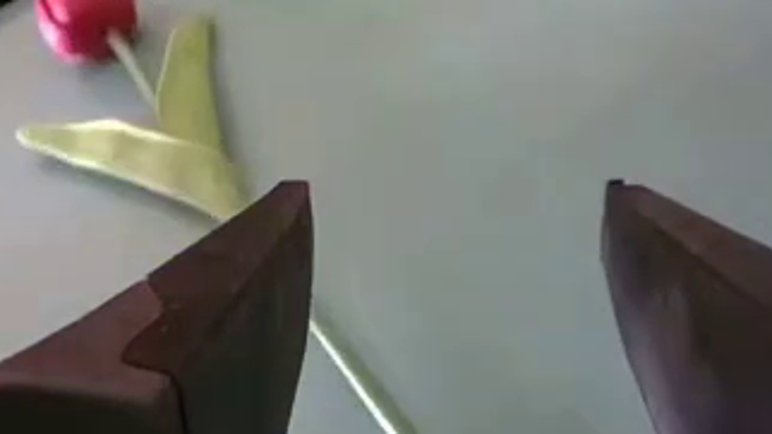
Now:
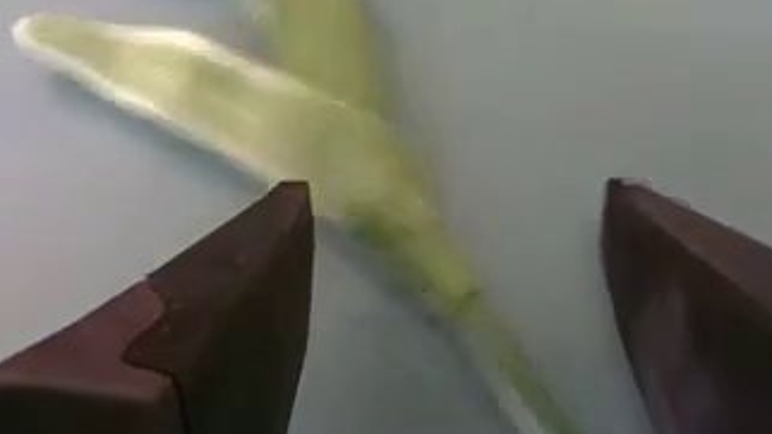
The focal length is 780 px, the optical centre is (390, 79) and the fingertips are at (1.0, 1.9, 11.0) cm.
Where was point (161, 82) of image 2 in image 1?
[101, 150]
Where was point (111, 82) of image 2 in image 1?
[74, 157]
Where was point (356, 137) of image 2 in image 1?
[206, 163]
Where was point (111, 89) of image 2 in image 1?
[71, 161]
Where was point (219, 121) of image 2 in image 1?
[133, 165]
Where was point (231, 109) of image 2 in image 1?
[136, 159]
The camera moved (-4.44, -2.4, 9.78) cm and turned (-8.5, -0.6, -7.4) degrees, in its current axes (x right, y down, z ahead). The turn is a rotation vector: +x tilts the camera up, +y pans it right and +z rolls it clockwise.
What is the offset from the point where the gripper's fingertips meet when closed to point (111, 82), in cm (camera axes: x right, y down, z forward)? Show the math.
Same point in image 1: (74, 157)
Lens distortion: small
With the camera's turn undone = (74, 157) rotated by (8.5, 0.6, 7.4) degrees = (84, 1)
Disparity in y = 1 − 82 = -81 px
Pixels from centre = 1 − 79 = -78 px
Depth = (focal length × move down − pixels from centre × move ahead) ÷ disparity = (780 × (-2.4) − (-78) × 9.78) ÷ (-81) = (-1872 − (-762.84)) ÷ (-81) = -1109.16 ÷ (-81) = 13.7 cm
Right of the camera = (x − centre x) × depth ÷ focal length = (111 − 390) × 13.7 ÷ 780 = -4.9 cm
Down from the camera = (y − centre y) × depth ÷ focal length = (82 − 79) × 13.7 ÷ 780 = 0.1 cm
From the fingertips = (right, down, depth) − fingertips = (-4.9, 0.1, 13.7) − (1.0, 1.9, 11.0) = (-5.9, -1.8, 2.7) cm
Is that point where the fingertips would close? no
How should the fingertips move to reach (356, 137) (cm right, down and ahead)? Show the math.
Same point in image 1: (206, 163)
Lens distortion: small
With the camera's turn undone = (206, 163) rotated by (8.5, 0.6, 7.4) degrees = (213, 23)
Disparity in x = 213 − 356 = -143 px
Pixels from centre = 213 − 390 = -177 px
Depth = (focal length × move right − pixels from centre × move ahead) ÷ disparity = (780 × (-4.44) − (-177) × 9.78) ÷ (-143) = (-3463.2 − (-1731.06)) ÷ (-143) = -1732.14 ÷ (-143) = 12.1 cm
Right of the camera = (x − centre x) × depth ÷ focal length = (356 − 390) × 12.1 ÷ 780 = -0.5 cm
Down from the camera = (y − centre y) × depth ÷ focal length = (137 − 79) × 12.1 ÷ 780 = 0.9 cm
From the fingertips = (right, down, depth) − fingertips = (-0.5, 0.9, 12.1) − (1.0, 1.9, 11.0) = (-1.5, -1.0, 1.1) cm
Is that point where the fingertips would close? maybe
